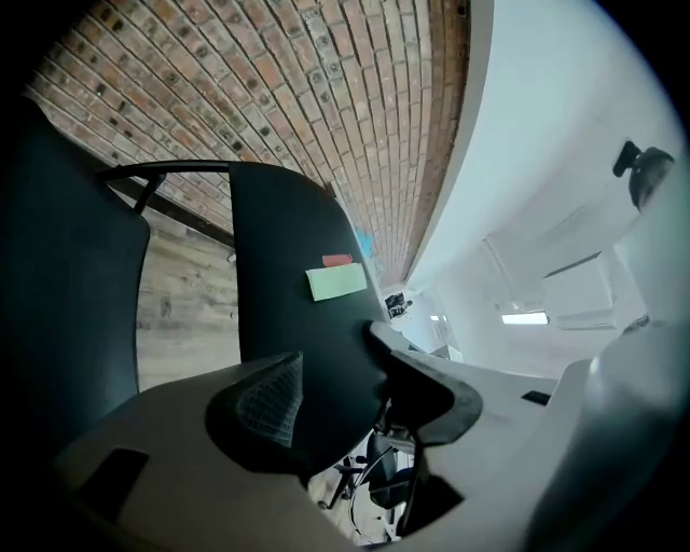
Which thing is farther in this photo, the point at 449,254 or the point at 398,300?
the point at 398,300

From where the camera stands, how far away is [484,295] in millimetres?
2708

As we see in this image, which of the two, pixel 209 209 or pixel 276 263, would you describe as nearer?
pixel 276 263

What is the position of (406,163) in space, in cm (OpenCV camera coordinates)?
(33.9, -57.2, 73.0)

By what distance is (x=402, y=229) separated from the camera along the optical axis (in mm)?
1412

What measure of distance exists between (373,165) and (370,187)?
0.141 m

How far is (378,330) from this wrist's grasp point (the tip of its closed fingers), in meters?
0.071

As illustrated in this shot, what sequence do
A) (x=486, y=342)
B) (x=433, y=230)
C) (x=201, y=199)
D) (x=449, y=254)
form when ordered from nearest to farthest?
(x=201, y=199)
(x=433, y=230)
(x=449, y=254)
(x=486, y=342)

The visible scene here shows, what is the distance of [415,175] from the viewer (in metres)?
0.827

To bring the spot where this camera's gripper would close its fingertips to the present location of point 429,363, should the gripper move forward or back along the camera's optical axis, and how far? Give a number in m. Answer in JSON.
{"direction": "back", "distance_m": 0.044}

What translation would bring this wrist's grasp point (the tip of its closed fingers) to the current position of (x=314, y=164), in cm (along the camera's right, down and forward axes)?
(-12.6, -51.1, 50.3)

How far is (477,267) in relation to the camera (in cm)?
275.7

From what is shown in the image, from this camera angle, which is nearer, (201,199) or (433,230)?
(201,199)

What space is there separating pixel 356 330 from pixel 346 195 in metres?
0.828

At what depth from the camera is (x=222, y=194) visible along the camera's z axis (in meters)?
0.575

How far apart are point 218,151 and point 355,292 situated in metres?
0.672

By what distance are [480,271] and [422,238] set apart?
6.969ft

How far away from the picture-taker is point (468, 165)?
64.1 cm

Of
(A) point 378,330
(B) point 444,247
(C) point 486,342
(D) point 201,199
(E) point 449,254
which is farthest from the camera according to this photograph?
(C) point 486,342

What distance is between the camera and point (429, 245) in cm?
161.2

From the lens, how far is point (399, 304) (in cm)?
324.3

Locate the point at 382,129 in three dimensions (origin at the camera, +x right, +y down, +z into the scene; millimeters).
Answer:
(164, -585, 534)

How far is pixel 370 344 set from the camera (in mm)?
172

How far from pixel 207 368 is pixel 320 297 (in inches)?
28.04

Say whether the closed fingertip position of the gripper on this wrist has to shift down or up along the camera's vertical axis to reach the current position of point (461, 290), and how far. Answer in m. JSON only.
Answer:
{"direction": "down", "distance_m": 0.353}

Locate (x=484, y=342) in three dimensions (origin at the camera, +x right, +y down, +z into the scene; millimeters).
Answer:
(3047, 1498, 2691)

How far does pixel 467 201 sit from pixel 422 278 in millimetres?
2682
